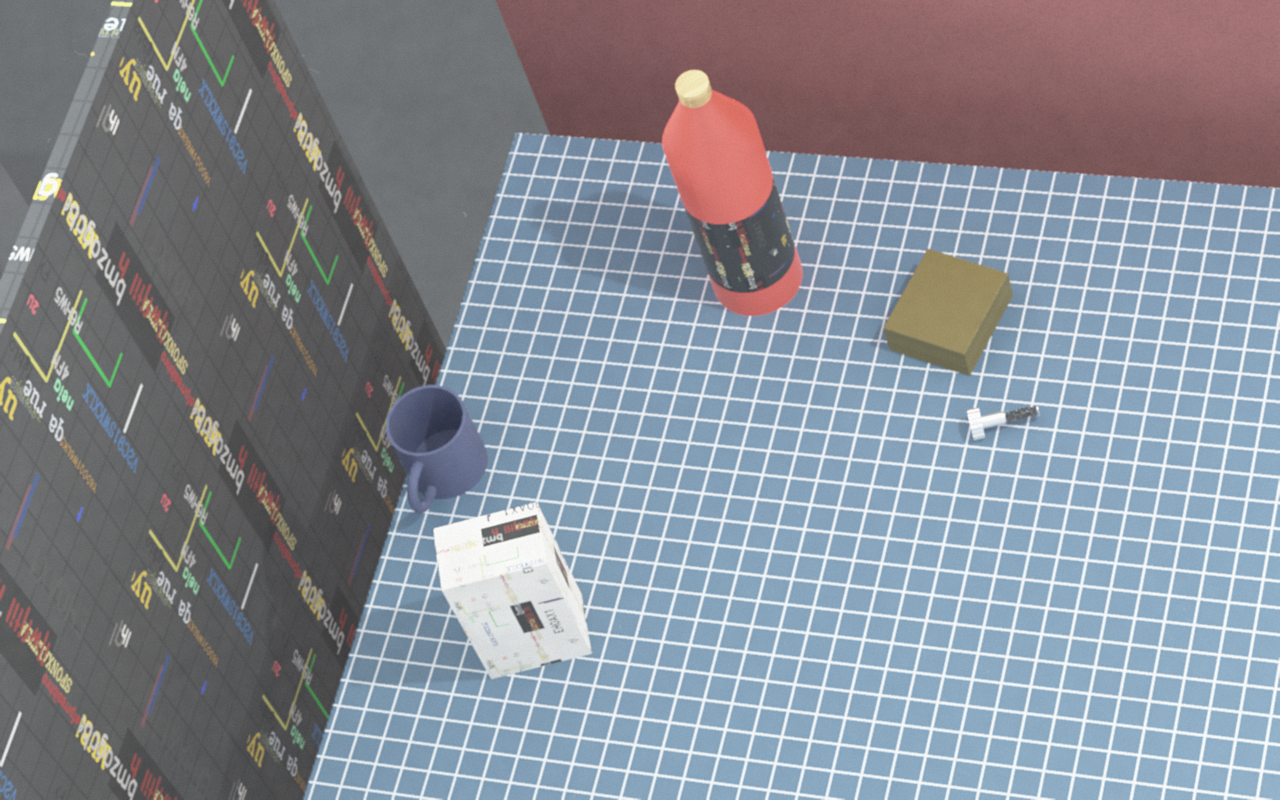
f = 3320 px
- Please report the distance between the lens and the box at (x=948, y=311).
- Looks like 3.09 m.
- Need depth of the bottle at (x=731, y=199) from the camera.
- It's roughly 3.03 m from the lens.
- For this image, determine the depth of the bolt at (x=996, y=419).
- Depth: 3.04 m.
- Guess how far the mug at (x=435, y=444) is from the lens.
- Depth: 3.19 m.
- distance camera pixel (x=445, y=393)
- Around 3.13 m.
